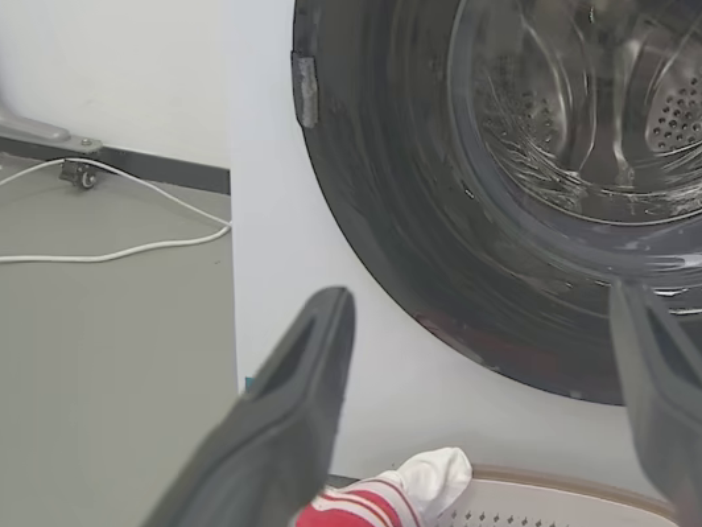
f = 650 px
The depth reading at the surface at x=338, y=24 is 0.42 m.
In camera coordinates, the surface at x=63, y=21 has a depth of 1.18 m.
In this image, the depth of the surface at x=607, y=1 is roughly 0.42 m.
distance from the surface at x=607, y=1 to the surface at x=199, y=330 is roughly 0.71 m
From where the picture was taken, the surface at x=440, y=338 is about 0.53 m away.
